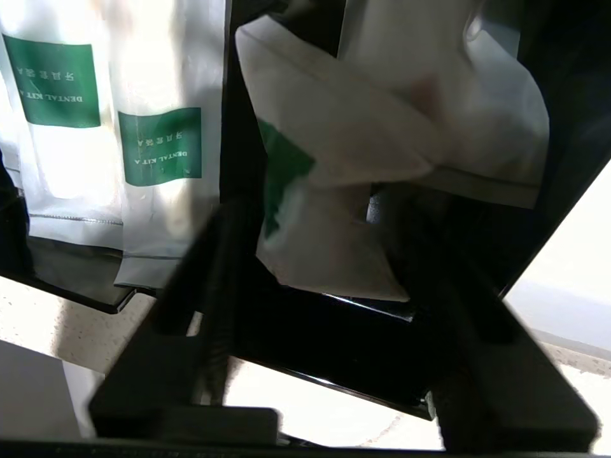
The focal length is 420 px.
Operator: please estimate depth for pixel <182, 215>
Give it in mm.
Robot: Roughly 167 mm.
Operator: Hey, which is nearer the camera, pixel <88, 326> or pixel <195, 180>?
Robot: Pixel <195, 180> is in front.
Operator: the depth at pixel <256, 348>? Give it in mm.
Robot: It's roughly 161 mm from the lens.
